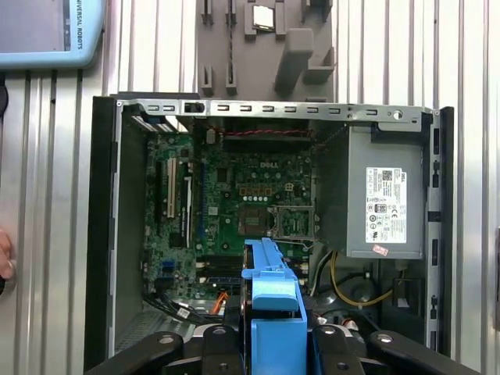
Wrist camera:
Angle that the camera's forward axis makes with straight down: 2°
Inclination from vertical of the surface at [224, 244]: 88°
